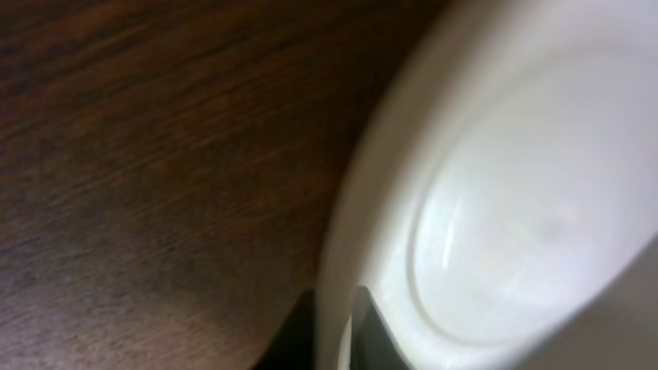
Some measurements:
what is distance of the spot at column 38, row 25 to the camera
6.2 cm

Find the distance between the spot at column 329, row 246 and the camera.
9.9 cm

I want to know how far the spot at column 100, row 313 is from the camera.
8.6 cm

